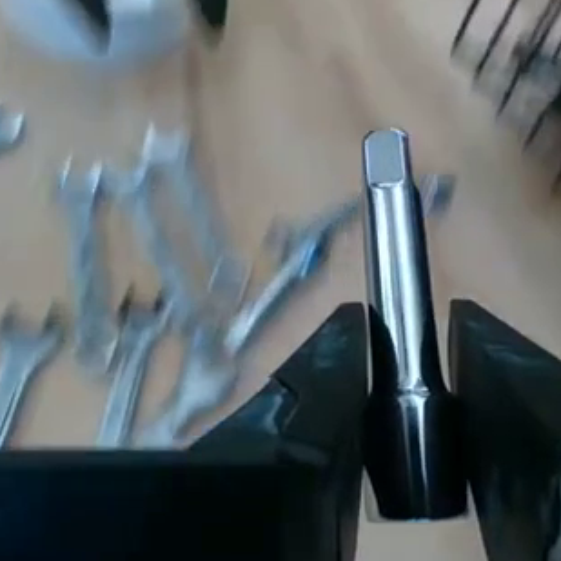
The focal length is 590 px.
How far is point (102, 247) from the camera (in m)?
0.26
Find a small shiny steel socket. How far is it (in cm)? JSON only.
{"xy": [413, 460], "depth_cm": 8.9}
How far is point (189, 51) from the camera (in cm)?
37.1
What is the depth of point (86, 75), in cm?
33.4
